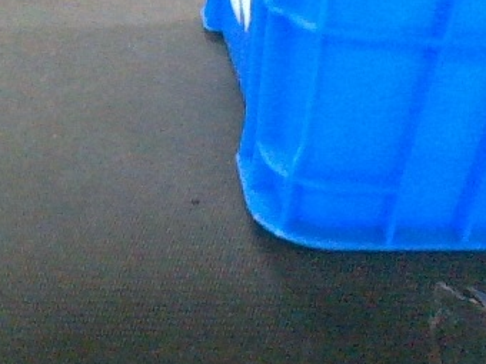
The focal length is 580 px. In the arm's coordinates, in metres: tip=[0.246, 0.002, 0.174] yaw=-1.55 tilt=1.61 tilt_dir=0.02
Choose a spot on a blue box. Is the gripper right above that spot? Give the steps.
Blue box: at (420, 52)
Where the gripper would land: below the picture
Error right in the picture ≈ 0.076 m
Error up in the picture ≈ 0.108 m
Picture right, in the arm's axes = (cos(yaw), sin(yaw)) = (cos(-1.55), sin(-1.55)) = (0.021, -1.000)
Picture up, in the arm's axes = (-sin(yaw), cos(yaw)) = (1.000, 0.021)
Move = error right * picture right + error up * picture up = 0.076 * (0.021, -1.000) + 0.108 * (1.000, 0.021) = (0.110, -0.074) m
Goal = tip + move = (0.246, 0.002) + (0.110, -0.074) = (0.356, -0.072) m
Distance to move = sqrt(0.110^2 + (-0.074)^2) = 0.133 m
Lined up (within 0.02 m)? 0.133 >= 0.02, so no
